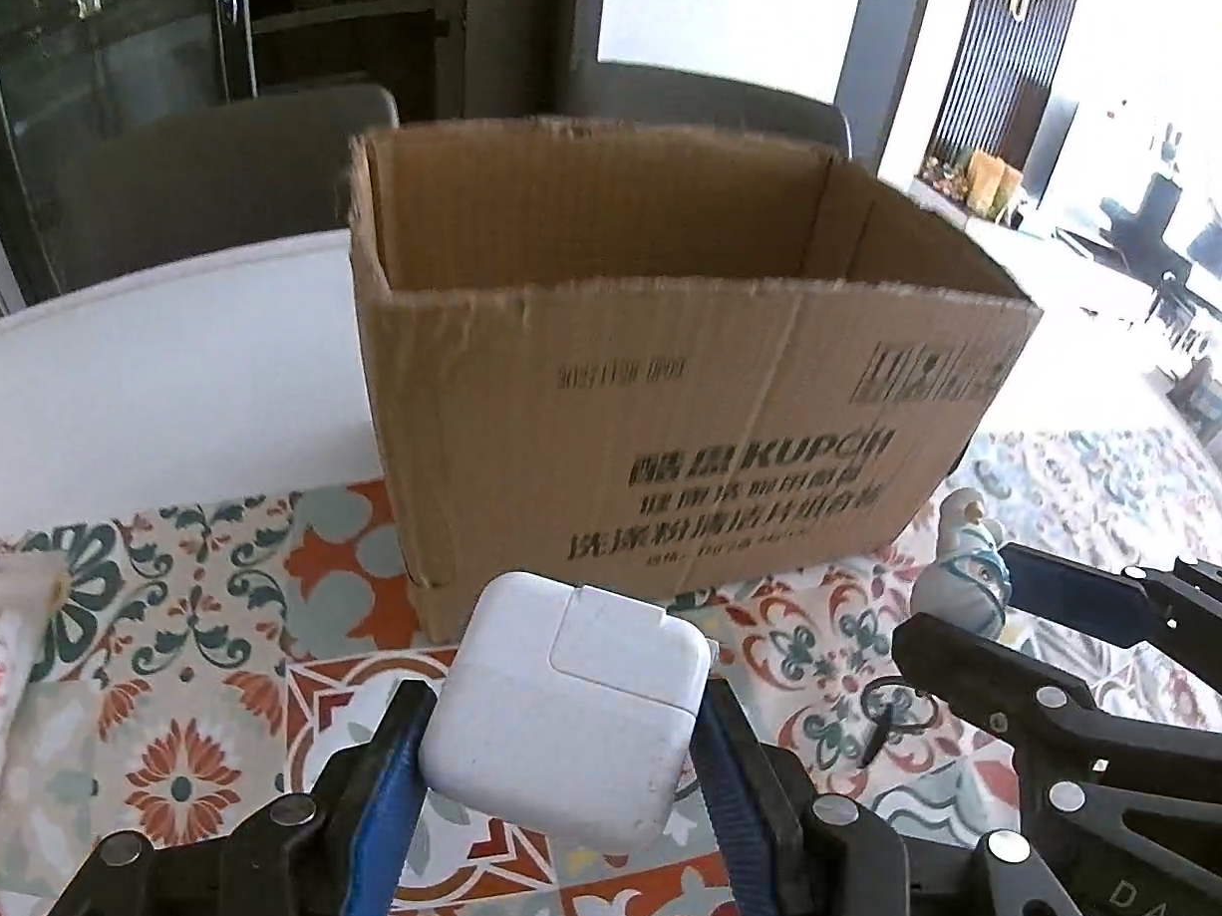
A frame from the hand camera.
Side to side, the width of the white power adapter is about 4.2 centimetres.
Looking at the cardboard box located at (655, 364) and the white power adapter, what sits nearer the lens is the white power adapter.
